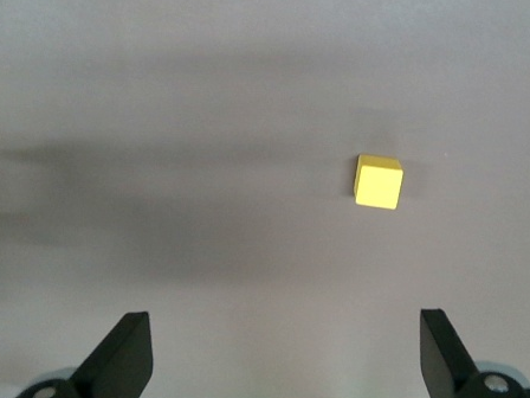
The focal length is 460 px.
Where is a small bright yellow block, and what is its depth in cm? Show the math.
Location: (380, 173)
Edges: (374, 207), (382, 156)
Span in the image = sqrt((382 - 374)^2 + (207 - 156)^2) = 52 px
True span: about 6.3 cm
Distance from the camera = focal length * true span / span in the image = 460 * 6.3 / 52 = 55.7 cm
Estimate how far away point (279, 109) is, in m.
0.571
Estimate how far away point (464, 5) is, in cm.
52.5
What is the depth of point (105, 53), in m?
0.560
